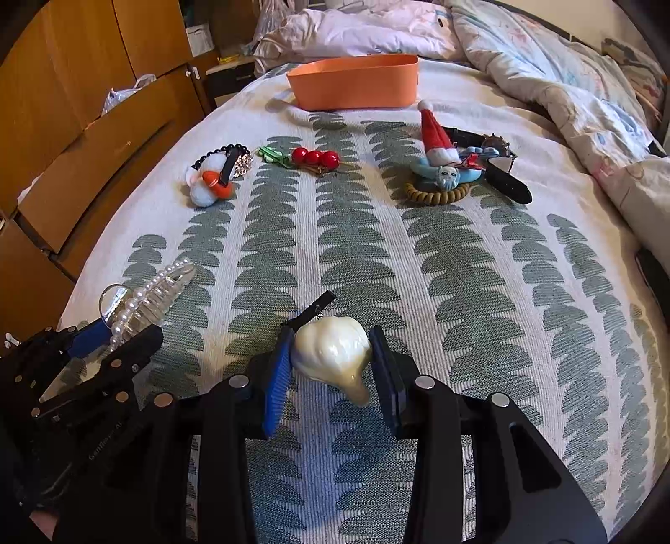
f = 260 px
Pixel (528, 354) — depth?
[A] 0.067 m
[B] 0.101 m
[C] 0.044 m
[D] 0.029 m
B
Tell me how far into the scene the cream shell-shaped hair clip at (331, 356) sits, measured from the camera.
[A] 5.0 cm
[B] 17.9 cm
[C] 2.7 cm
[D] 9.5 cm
D
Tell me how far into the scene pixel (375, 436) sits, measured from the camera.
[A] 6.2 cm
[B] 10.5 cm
B
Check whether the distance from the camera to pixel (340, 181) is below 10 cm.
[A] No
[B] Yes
A
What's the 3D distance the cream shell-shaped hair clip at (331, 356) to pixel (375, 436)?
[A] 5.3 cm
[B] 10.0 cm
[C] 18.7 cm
A
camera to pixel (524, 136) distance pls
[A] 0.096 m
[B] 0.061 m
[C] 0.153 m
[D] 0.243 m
D
